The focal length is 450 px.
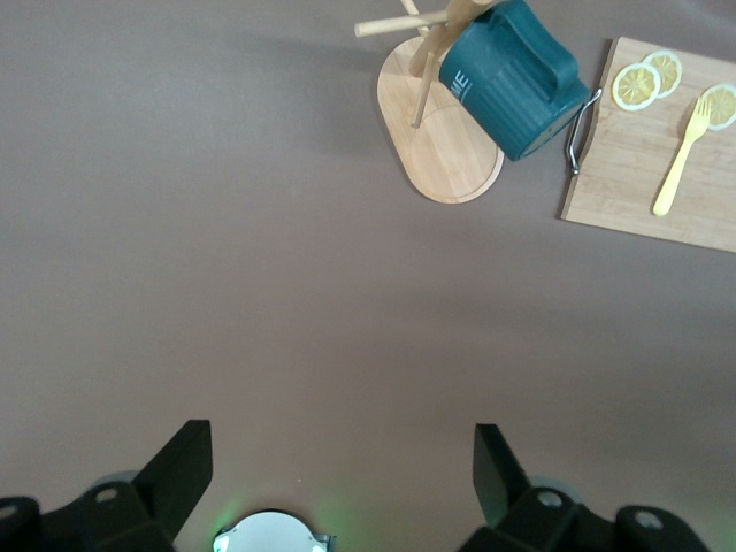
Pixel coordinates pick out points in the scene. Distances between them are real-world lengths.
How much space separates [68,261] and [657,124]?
32.60 inches

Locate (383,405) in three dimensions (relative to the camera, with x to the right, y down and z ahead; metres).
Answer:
(0.019, 0.196, 0.702)

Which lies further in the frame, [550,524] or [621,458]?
[621,458]

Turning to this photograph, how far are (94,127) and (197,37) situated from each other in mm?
177

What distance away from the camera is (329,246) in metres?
0.631

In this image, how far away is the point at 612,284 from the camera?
670 mm

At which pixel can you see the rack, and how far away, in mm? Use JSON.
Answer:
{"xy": [443, 156], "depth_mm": 597}

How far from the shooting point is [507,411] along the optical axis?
717mm

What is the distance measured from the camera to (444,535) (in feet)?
2.544

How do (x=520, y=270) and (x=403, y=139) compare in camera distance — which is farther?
(x=520, y=270)

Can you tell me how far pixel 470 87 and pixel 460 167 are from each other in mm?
255

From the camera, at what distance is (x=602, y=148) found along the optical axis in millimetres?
599

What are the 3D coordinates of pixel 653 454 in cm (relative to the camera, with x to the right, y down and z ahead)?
(48.3, 29.7, 75.5)

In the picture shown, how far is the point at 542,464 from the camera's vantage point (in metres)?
0.747

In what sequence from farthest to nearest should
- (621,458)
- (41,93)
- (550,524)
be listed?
(621,458)
(41,93)
(550,524)

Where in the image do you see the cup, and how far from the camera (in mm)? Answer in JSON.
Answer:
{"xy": [512, 79], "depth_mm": 330}

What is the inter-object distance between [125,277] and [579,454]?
76.8 centimetres

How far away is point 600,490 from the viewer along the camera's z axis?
76.8 cm

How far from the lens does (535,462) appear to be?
29.37 inches
